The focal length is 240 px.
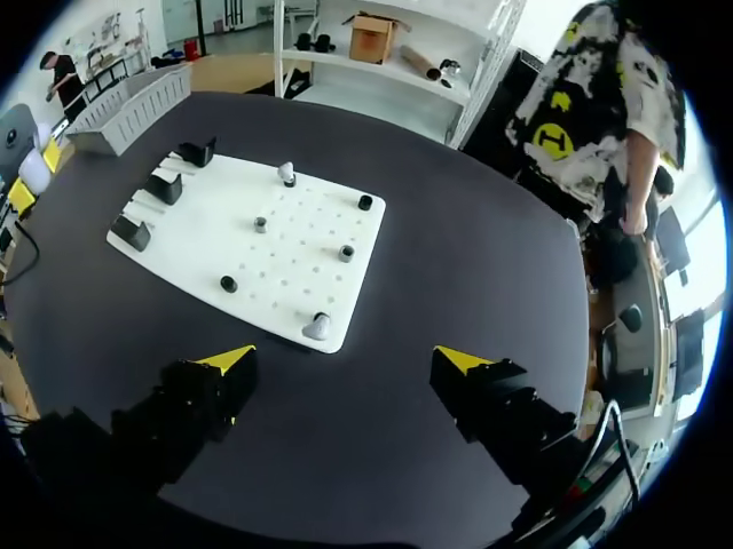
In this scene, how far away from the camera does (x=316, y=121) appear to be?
303mm

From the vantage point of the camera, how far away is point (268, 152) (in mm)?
262

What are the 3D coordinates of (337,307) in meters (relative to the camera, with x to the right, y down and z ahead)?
(-0.012, 0.032, 0.190)

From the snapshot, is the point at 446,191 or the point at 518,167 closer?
the point at 446,191

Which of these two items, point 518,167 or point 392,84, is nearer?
point 518,167

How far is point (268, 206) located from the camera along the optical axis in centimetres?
22.0

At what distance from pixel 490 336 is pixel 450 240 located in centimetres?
11.0

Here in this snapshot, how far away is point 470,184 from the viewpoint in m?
0.29

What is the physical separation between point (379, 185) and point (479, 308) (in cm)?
17.0

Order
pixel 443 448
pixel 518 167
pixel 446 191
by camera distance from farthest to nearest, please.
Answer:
pixel 518 167
pixel 446 191
pixel 443 448

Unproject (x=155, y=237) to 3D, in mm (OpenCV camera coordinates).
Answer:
(-202, -30, 186)

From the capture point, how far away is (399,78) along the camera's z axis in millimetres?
940

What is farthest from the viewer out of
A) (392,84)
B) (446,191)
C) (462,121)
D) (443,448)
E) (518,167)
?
(392,84)

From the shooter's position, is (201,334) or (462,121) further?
(462,121)

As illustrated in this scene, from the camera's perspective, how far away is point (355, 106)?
1348 millimetres

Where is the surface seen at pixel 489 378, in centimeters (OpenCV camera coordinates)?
(4.7, 3.8, 6.6)

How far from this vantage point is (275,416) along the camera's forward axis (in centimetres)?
15.1

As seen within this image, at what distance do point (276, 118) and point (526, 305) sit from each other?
0.42 m

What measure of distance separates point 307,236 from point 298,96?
5.376 feet

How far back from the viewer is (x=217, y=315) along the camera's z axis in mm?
176

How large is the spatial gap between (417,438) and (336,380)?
0.285 feet

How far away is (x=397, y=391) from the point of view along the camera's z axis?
0.570 ft

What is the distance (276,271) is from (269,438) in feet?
0.45
